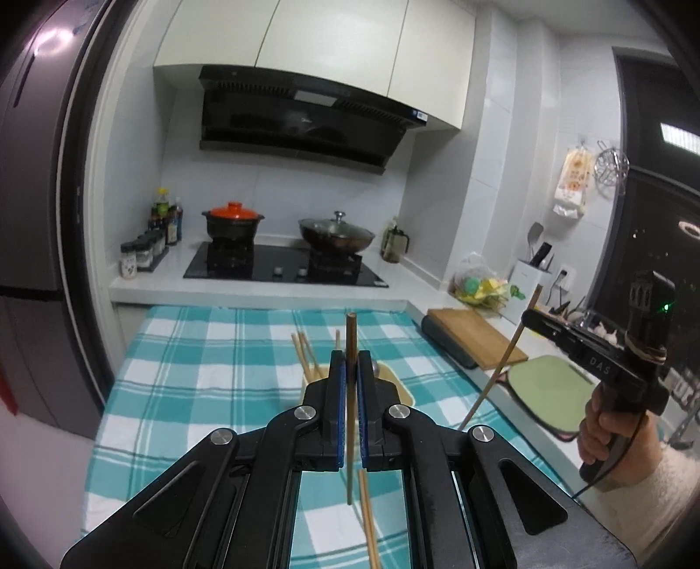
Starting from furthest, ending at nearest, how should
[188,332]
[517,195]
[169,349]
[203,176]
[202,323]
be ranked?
[203,176]
[517,195]
[202,323]
[188,332]
[169,349]

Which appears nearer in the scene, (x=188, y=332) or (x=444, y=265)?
(x=188, y=332)

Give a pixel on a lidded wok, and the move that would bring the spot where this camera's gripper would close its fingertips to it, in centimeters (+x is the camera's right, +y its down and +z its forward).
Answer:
(337, 234), offset (-3.8, -23.6, 85.0)

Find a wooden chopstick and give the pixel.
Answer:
(350,333)

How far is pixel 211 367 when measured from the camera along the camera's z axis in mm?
523

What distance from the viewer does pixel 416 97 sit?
2.784ft

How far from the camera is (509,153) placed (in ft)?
3.073

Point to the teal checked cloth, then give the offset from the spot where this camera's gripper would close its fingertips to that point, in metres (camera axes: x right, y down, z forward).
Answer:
[210,350], offset (-0.327, 0.111, 0.444)

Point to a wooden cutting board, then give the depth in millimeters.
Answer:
[475, 339], 728 millimeters

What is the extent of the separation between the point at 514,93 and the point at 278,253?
1.361 meters

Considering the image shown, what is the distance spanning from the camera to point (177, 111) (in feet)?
2.815

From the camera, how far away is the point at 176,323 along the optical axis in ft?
2.053

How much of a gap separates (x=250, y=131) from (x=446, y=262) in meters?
0.994

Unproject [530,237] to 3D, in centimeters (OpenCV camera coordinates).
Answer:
(79.2, -22.8, 96.2)

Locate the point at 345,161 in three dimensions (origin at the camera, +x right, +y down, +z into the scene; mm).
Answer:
(-10, -643, 1249)

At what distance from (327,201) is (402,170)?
457 millimetres

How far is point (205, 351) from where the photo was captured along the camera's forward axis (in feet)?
1.860

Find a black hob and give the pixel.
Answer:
[285,267]

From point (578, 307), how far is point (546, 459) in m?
0.669

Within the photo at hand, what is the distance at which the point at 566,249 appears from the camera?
84.6 cm

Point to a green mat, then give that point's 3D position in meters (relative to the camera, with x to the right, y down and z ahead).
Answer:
[551,390], at (0.546, 0.269, 0.534)

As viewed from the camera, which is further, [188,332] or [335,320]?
[335,320]

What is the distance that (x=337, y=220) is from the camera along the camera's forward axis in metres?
1.090
